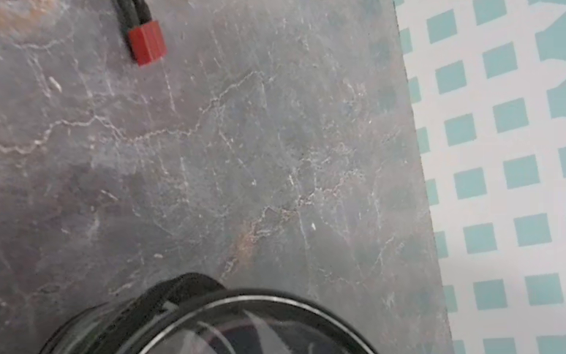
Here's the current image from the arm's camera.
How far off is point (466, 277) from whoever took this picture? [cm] Estimated at 60.9 cm.
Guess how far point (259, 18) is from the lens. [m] It's about 0.264 m away.
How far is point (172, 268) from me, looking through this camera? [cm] That's 15.5 cm.
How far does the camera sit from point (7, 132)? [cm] Depth: 10.9 cm.
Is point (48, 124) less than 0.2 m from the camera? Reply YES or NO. YES.
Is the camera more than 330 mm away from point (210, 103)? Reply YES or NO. NO.
